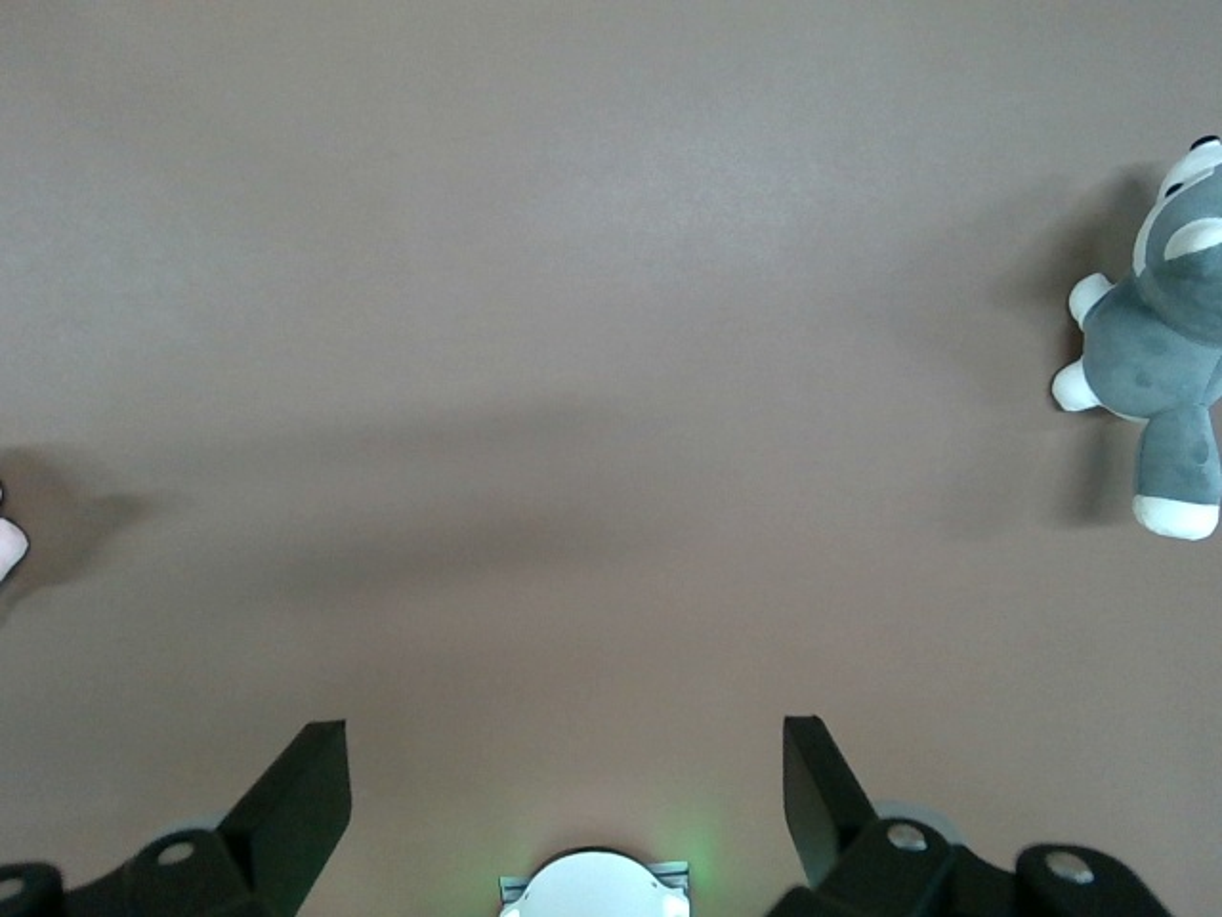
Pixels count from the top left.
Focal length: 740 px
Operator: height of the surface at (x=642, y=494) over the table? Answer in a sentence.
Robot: Its height is 0.0 cm.
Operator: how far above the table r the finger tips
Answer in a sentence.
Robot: I'd estimate 46.3 cm.
